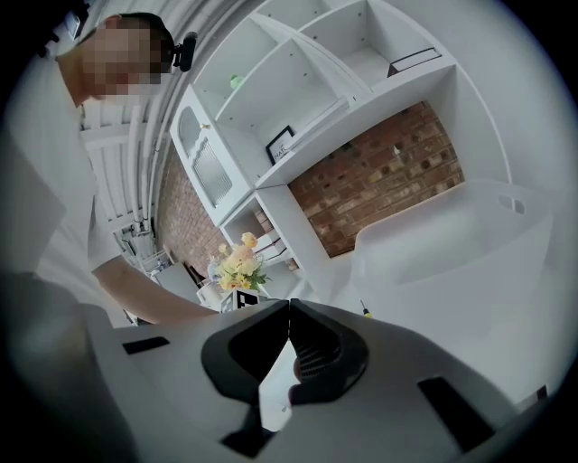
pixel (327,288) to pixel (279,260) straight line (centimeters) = 23.3
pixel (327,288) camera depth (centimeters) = 53.8
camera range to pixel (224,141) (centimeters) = 39.7
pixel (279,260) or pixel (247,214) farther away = pixel (247,214)
